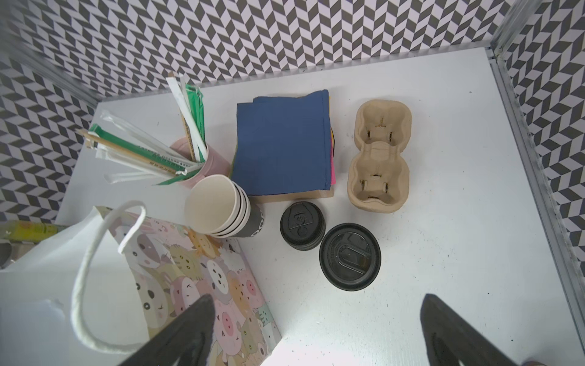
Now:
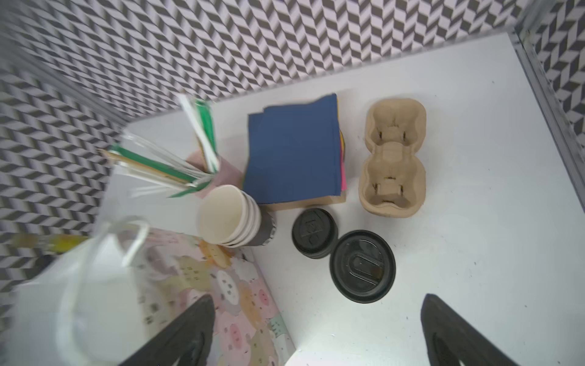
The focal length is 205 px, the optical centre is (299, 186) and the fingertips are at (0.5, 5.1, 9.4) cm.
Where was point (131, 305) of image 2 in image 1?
[128, 290]
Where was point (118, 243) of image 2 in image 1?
[110, 229]
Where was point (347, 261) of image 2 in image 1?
[336, 252]
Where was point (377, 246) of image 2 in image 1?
[364, 238]
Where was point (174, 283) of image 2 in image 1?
[167, 271]
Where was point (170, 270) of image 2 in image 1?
[163, 258]
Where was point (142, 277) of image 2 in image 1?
[136, 264]
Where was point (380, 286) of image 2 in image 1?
[366, 275]
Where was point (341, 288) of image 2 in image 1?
[330, 276]
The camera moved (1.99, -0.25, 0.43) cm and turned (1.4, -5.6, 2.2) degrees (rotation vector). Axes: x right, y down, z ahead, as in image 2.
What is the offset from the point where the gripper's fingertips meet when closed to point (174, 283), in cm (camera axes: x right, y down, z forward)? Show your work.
Match in image 1: (167, 271)
Lens distortion: small
With the camera's turn undone = (167, 271) rotated by (-1.4, 5.6, -2.2) degrees = (196, 277)
Shift in x = 196 - 174 = 22 px
Pixels from centre = 196 - 299 = -103 px
Depth = (focal length × move right - pixels from centre × move ahead) / shift = (205 × 1.99 - (-103) × 0.43) / 22 = (407.95 - (-44.29)) / 22 = 452.24 / 22 = 20.6 cm
Right of the camera ≈ -12.7 cm
Down from the camera ≈ 9.1 cm
From the fingertips = (right, down, depth) - fingertips = (-12.7, 9.1, 20.6) - (0.5, 5.1, 9.4) = (-13.2, 4.0, 11.2) cm
Would the fingertips close on that exact spot? no
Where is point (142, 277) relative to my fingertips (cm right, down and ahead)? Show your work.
Match in image 1: (136, 264)
Lens distortion: small
With the camera's turn undone = (136, 264) rotated by (-1.4, 5.6, -2.2) degrees = (168, 270)
Shift in x = 168 - 142 = 26 px
Pixels from centre = 168 - 299 = -131 px
Depth = (focal length × move right - pixels from centre × move ahead) / shift = (205 × 1.99 - (-131) × 0.43) / 26 = (407.95 - (-56.33)) / 26 = 464.28 / 26 = 17.9 cm
Right of the camera ≈ -13.8 cm
Down from the camera ≈ 7.3 cm
From the fingertips = (right, down, depth) - fingertips = (-13.8, 7.3, 17.9) - (0.5, 5.1, 9.4) = (-14.3, 2.2, 8.5) cm
Would the fingertips close on that exact spot? no
